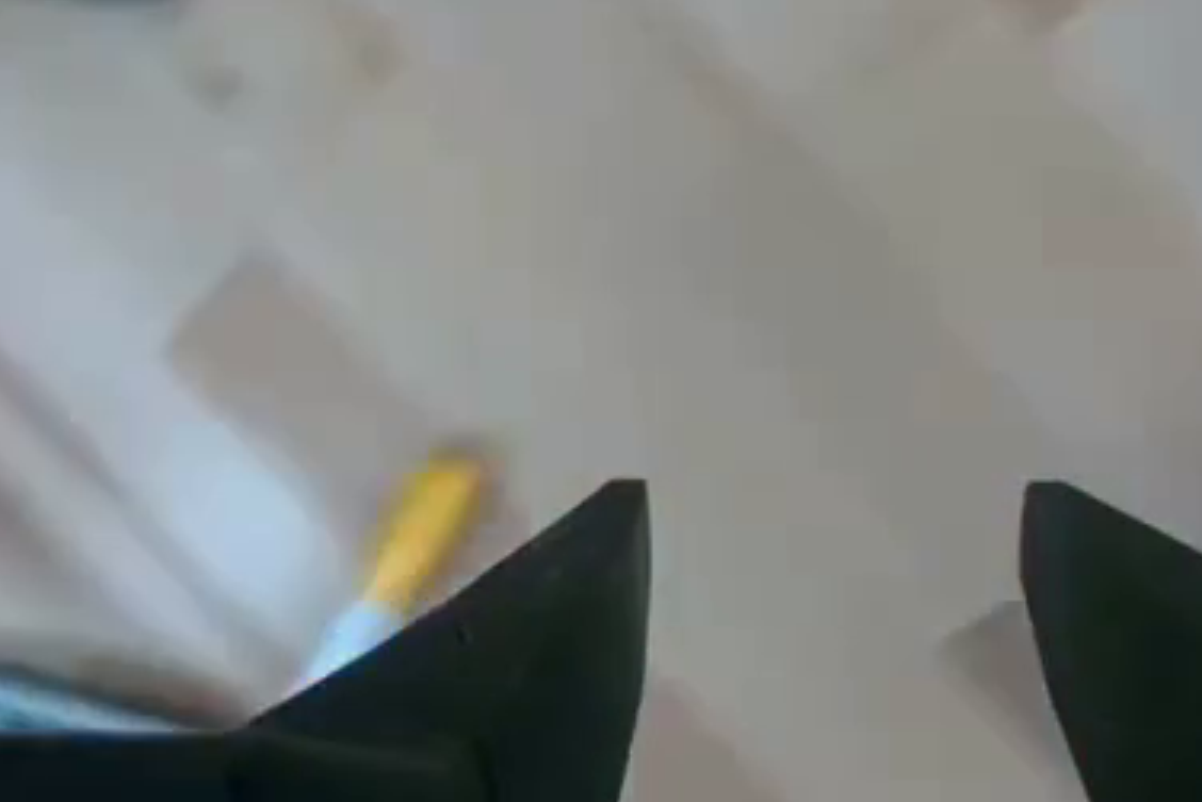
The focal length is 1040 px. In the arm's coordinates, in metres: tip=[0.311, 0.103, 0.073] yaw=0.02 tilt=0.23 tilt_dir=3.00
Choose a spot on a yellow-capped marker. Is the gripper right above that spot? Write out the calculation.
Yellow-capped marker: at (401, 560)
Where the gripper would land: (903, 296)
Gap right in the image ≈ -0.098 m
Gap up in the image ≈ -0.059 m
Image right, in the arm's axes = (cos(yaw), sin(yaw)) = (cos(0.02), sin(0.02)) = (1.000, 0.020)
Image up, in the arm's axes = (-sin(yaw), cos(yaw)) = (-0.020, 1.000)
Move = gap right × image right + gap up × image up = -0.098 × (1.000, 0.020) + (-0.059) × (-0.020, 1.000) = (-0.097, -0.061) m
Target = tip + move = (0.311, 0.103) + (-0.097, -0.061) = (0.214, 0.042) m
Length of the move = √((-0.097)² + (-0.061)²) = 0.115 m
Lined up (within 0.02 m)? 0.115 ≥ 0.02, so no
